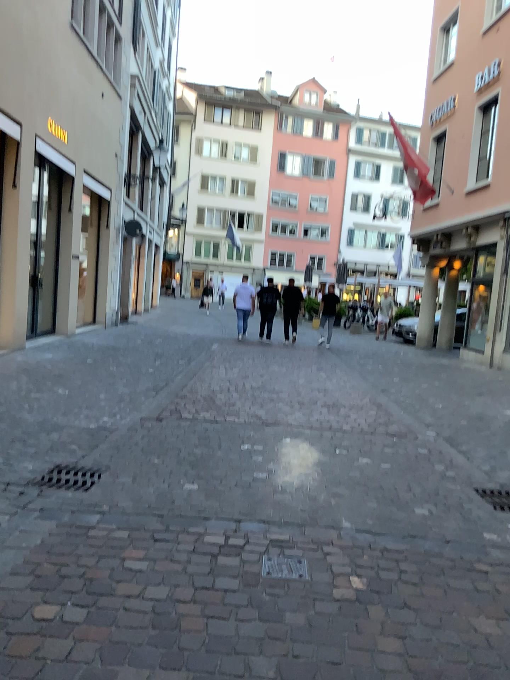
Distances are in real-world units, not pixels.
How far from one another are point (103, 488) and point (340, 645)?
2.02m

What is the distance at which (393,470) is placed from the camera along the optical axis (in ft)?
14.2

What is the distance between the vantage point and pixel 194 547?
110 inches

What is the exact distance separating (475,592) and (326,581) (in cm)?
68

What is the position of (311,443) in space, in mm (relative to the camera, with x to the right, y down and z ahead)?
(484, 946, 4801)

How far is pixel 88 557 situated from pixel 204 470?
1.46 meters

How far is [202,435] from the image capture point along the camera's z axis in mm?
4855

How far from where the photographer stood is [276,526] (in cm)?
313

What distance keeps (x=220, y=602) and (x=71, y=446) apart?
2535 millimetres

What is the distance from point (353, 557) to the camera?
2.81 m

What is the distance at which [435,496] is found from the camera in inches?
152

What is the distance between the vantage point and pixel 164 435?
15.8ft

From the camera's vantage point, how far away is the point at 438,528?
3.31 metres

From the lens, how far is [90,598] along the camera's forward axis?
228 centimetres

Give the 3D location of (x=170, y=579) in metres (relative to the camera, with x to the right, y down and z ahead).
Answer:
(-0.37, 1.08, 2.47)

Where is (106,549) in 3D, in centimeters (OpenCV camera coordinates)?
(-72, 105, 273)
